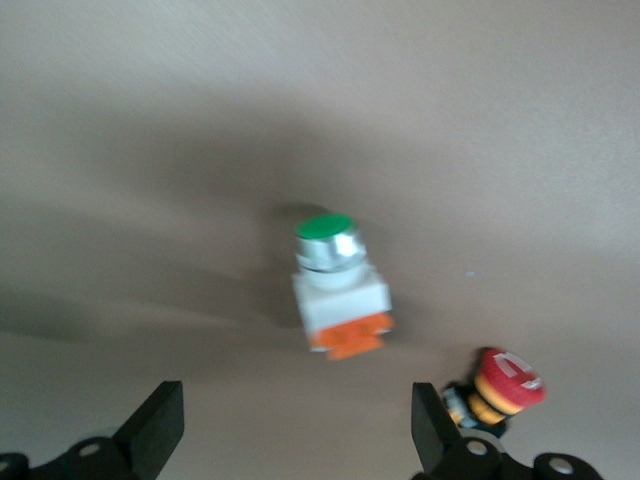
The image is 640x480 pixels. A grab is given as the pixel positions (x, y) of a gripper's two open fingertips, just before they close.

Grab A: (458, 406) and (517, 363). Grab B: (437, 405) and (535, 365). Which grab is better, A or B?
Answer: B

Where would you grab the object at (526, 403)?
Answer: [[440, 420], [536, 348]]

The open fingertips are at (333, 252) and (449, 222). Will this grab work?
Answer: No

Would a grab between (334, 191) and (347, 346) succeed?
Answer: Yes

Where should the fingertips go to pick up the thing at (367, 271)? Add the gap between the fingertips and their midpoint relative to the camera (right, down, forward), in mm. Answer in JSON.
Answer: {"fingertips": [[275, 292], [392, 262]], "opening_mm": 60, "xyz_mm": [6, 16, 192]}

